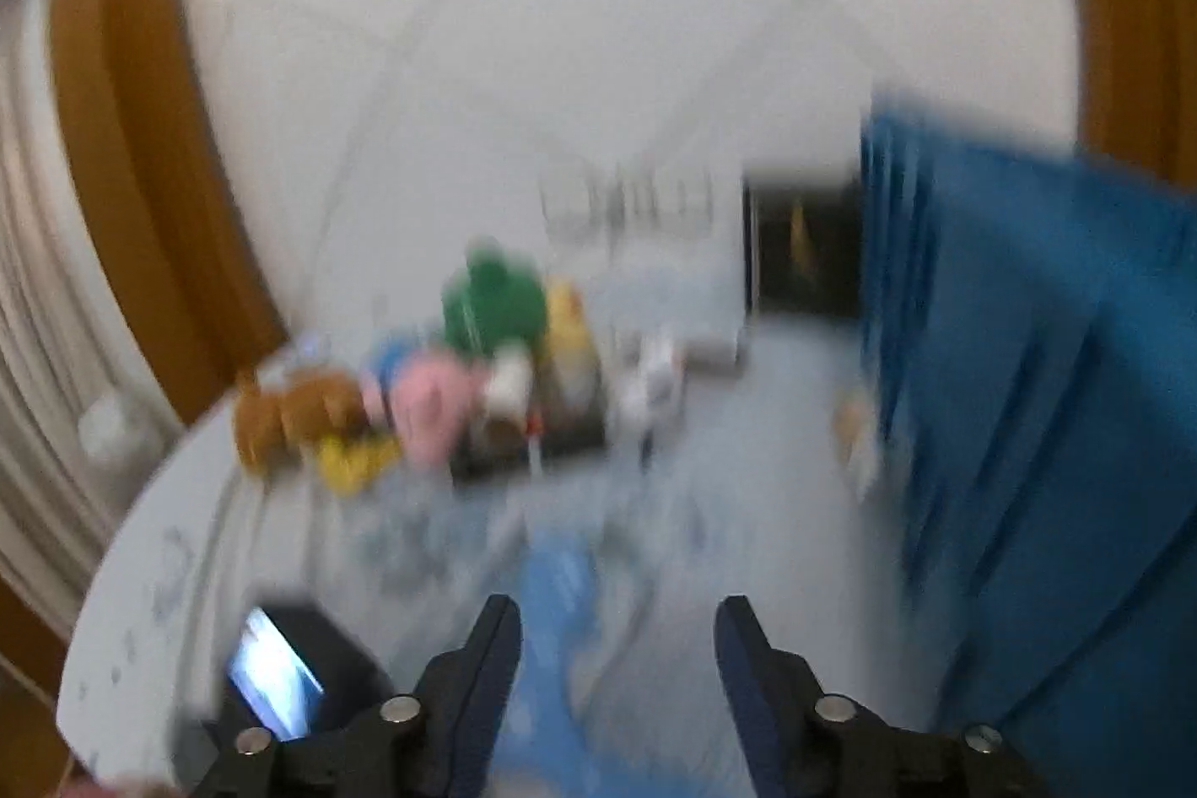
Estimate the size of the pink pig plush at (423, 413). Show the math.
Actual size ~ 11.9 cm
Endpoints: (403, 450), (455, 355)
Apparent size = sqrt((455 - 403)**2 + (450 - 355)**2) = 108 px
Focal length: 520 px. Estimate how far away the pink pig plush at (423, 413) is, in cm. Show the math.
Distance from the camera = focal length * actual size / apparent size = 520 * 11.9 / 108 = 57.3 cm
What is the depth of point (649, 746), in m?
0.335
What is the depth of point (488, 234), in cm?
82.8
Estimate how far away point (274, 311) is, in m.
1.003
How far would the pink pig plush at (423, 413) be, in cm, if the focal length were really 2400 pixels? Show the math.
Distance from the camera = focal length * actual size / apparent size = 2400 * 11.9 / 108 = 264.4 cm
